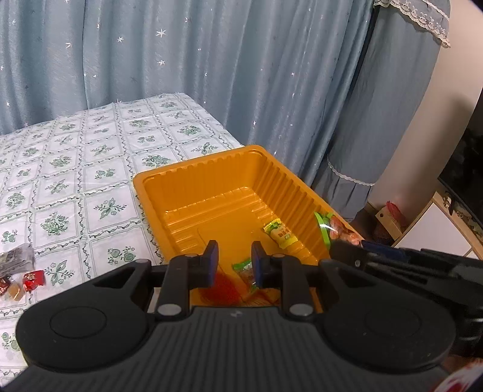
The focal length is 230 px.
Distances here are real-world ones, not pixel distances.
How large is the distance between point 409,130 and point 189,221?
1.404 m

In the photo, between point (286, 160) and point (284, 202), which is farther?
point (286, 160)

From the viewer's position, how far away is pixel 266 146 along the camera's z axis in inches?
50.34

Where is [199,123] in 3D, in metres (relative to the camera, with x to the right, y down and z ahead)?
(-0.088, -0.165, 0.534)

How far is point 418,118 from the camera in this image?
3.159 ft

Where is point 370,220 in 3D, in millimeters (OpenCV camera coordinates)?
(963, 210, 1400)

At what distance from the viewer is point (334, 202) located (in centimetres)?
129.0

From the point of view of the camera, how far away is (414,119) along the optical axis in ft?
3.246

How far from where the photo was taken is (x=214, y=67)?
77.9 centimetres

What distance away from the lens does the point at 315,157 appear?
1.335m

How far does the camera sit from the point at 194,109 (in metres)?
0.602

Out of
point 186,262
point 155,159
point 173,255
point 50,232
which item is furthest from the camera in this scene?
point 155,159

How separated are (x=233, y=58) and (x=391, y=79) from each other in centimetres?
73.0

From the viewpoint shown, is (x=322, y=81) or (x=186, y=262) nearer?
(x=186, y=262)

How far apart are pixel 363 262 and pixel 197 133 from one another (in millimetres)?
438

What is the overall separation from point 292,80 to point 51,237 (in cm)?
114.5

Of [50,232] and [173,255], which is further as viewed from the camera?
[50,232]

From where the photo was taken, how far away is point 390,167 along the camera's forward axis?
1230mm

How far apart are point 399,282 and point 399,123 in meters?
1.199

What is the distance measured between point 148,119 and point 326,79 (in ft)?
3.068

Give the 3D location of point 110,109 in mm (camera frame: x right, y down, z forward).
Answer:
(-366, -240, 559)

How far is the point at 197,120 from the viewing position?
54.8 cm

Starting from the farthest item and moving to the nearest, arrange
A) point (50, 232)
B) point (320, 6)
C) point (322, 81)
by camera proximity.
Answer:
point (322, 81)
point (320, 6)
point (50, 232)
